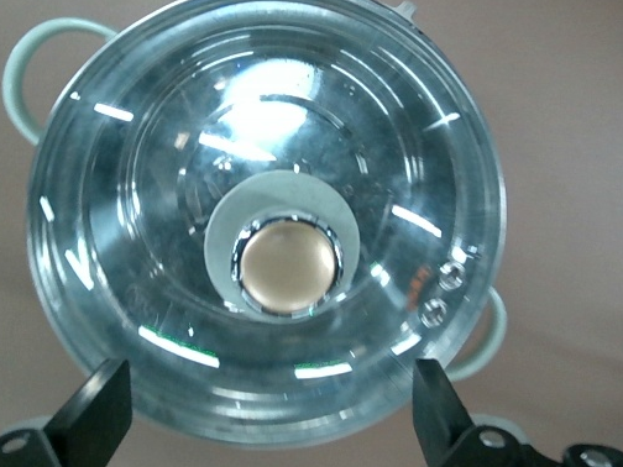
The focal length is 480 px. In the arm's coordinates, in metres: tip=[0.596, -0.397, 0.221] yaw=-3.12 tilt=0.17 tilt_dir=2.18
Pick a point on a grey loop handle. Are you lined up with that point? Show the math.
Grey loop handle: pixel (16, 67)
Spot straight below the gripper: (270, 322)
Offset right in the picture ~ -0.121 m
Offset up in the picture ~ 0.106 m
Picture right, in the arm's axes = (cos(yaw), sin(yaw)) = (cos(-3.12), sin(-3.12)) = (-1.000, -0.022)
Picture up, in the arm's axes = (-sin(yaw), cos(yaw)) = (0.022, -1.000)
Move = offset right * picture right + offset up * picture up = -0.121 * (-1.000, -0.022) + 0.106 * (0.022, -1.000) = (0.123, -0.103) m
New position = tip + move = (0.596, -0.397) + (0.123, -0.103) = (0.719, -0.500) m
Length of the move = sqrt(0.123**2 + (-0.103)**2) = 0.160 m
Lined up (within 0.02 m)? 0.160 >= 0.02, so no
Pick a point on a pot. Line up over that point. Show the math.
Pot: pixel (266, 220)
Spot straight below the gripper: (270, 322)
Offset right in the picture ~ 0.001 m
Offset up in the picture ~ 0.042 m
Picture right, in the arm's axes = (cos(yaw), sin(yaw)) = (cos(-3.12), sin(-3.12)) = (-1.000, -0.022)
Picture up, in the arm's axes = (-sin(yaw), cos(yaw)) = (0.022, -1.000)
Move = offset right * picture right + offset up * picture up = 0.001 * (-1.000, -0.022) + 0.042 * (0.022, -1.000) = (0.000, -0.042) m
New position = tip + move = (0.596, -0.397) + (0.000, -0.042) = (0.596, -0.439) m
Length of the move = sqrt(0.000**2 + (-0.042)**2) = 0.042 m
Already lined up (within 0.02 m)? 0.042 >= 0.02, so no
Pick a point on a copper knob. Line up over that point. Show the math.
Copper knob: pixel (286, 266)
Spot straight below the gripper: (270, 322)
Offset right in the picture ~ 0.008 m
Offset up in the picture ~ 0.024 m
Picture right, in the arm's axes = (cos(yaw), sin(yaw)) = (cos(-3.12), sin(-3.12)) = (-1.000, -0.022)
Picture up, in the arm's axes = (-sin(yaw), cos(yaw)) = (0.022, -1.000)
Move = offset right * picture right + offset up * picture up = 0.008 * (-1.000, -0.022) + 0.024 * (0.022, -1.000) = (-0.007, -0.024) m
New position = tip + move = (0.596, -0.397) + (-0.007, -0.024) = (0.589, -0.421) m
Length of the move = sqrt((-0.007)**2 + (-0.024)**2) = 0.025 m
Already lined up (within 0.02 m)? 0.025 >= 0.02, so no
